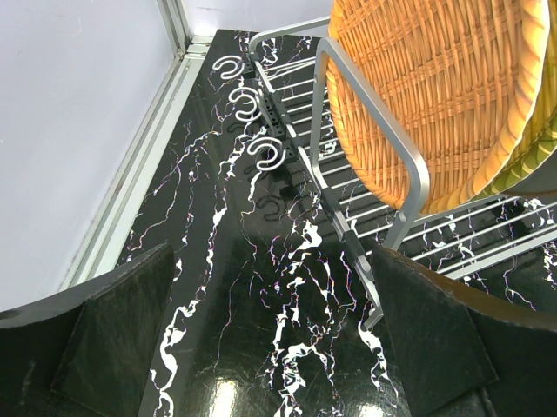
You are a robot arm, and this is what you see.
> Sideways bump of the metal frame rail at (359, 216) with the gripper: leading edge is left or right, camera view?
right
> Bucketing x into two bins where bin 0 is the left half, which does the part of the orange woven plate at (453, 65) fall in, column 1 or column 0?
column 1
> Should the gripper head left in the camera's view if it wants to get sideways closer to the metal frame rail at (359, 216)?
no
